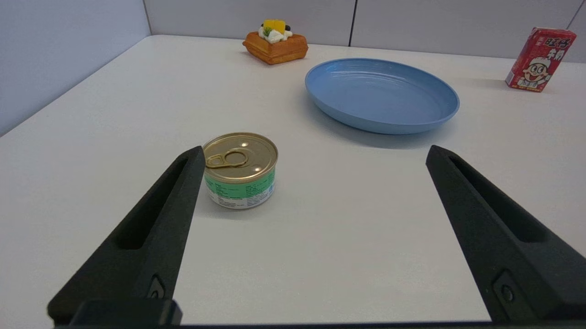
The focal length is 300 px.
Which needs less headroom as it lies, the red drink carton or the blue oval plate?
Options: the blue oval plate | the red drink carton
the blue oval plate

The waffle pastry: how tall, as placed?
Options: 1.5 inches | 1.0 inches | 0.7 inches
1.5 inches

